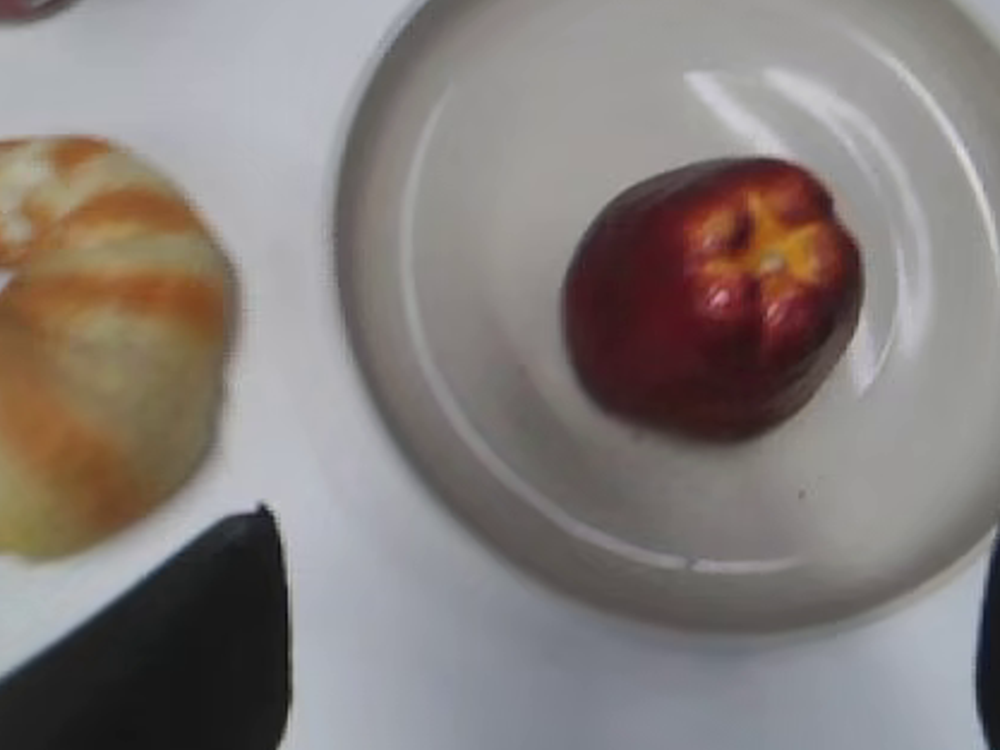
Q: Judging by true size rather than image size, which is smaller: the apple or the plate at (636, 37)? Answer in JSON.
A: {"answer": "apple"}
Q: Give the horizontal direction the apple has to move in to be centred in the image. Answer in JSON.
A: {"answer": "left"}
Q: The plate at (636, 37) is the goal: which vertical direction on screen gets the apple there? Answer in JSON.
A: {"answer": "up"}
